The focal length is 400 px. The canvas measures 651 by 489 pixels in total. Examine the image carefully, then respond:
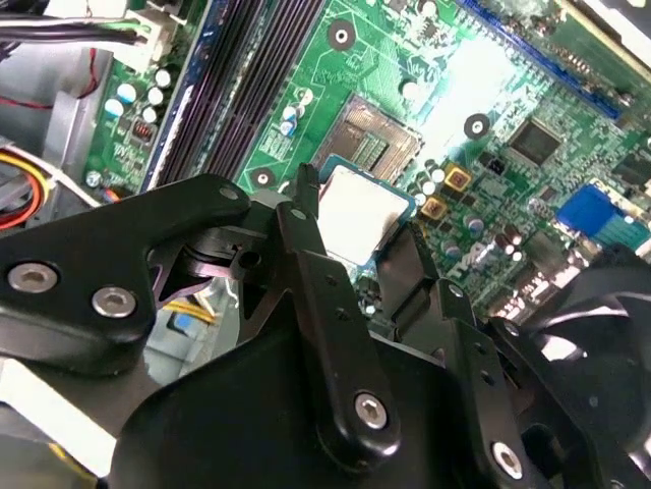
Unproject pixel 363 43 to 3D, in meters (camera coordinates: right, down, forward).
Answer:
(0.017, -0.085, 0.171)

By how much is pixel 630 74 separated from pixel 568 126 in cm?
7.8

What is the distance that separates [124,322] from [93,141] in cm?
16.5

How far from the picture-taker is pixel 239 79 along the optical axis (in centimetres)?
17.7

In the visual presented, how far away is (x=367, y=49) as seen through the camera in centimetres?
17.2

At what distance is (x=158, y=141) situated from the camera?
0.16 m

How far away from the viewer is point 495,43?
0.558 ft

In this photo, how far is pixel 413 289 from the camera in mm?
128

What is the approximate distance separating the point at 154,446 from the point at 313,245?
0.06 metres

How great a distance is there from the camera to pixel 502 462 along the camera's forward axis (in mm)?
67

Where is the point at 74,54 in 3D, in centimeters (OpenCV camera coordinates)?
(-11.4, -8.6, 18.2)

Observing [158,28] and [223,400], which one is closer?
[223,400]

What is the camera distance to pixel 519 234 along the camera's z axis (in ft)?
0.68

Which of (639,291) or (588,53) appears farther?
(639,291)

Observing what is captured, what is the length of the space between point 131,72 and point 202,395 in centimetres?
16.4

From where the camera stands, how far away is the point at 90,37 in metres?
0.13
